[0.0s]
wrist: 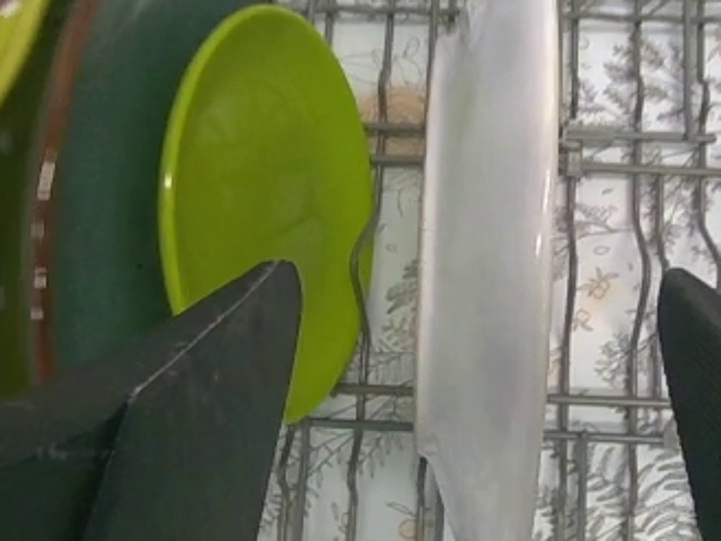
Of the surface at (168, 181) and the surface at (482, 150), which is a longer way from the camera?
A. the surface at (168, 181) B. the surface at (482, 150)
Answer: A
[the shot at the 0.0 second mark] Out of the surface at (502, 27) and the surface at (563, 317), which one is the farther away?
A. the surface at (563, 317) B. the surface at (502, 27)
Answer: A
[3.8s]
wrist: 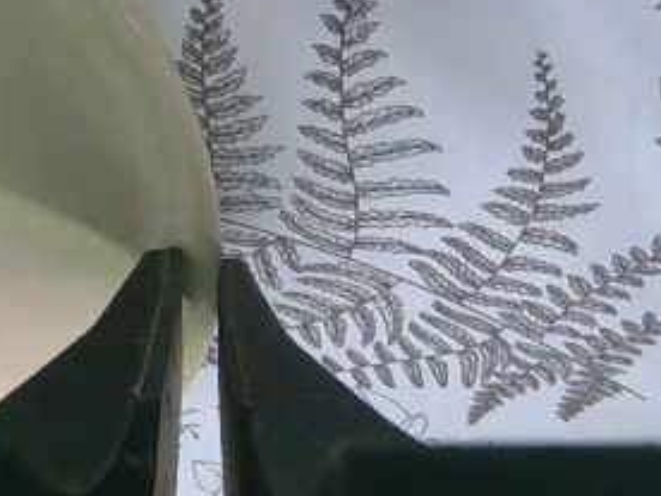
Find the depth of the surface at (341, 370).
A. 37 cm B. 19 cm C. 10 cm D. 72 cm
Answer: B
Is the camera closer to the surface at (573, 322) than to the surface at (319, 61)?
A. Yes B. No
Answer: B
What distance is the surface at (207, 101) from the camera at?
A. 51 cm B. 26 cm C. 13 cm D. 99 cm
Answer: C
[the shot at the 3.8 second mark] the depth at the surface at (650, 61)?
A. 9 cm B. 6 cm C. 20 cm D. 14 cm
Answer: D
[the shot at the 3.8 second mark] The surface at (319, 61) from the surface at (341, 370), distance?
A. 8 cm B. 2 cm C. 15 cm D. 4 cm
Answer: A
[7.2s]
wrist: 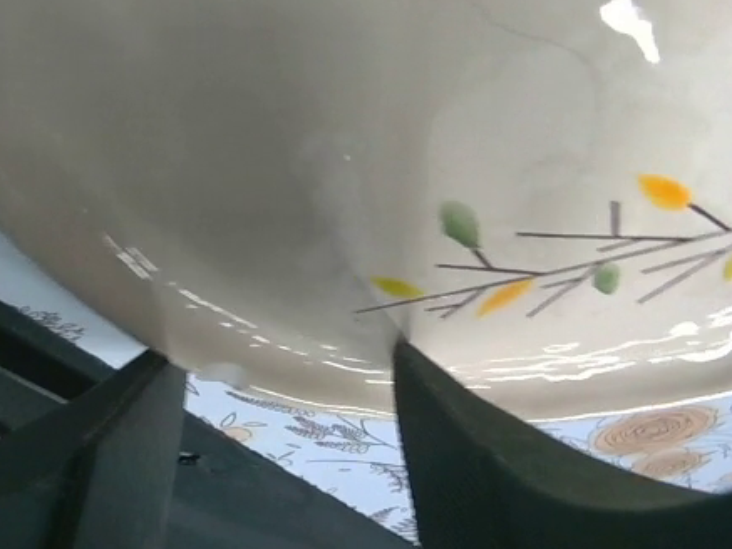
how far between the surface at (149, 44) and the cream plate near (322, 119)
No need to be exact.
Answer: 3 cm
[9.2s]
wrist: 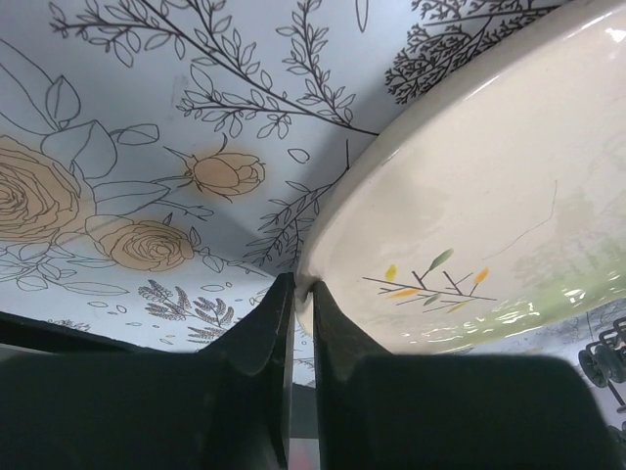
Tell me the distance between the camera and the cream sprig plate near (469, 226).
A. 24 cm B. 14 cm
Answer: B
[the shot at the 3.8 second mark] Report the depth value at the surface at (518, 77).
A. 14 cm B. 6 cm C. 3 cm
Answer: A
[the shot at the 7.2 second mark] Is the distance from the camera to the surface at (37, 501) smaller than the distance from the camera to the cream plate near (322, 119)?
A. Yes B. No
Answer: A
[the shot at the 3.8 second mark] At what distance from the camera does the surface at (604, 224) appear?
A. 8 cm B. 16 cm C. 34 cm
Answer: B
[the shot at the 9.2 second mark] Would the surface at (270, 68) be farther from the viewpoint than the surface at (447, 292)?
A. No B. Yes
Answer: A
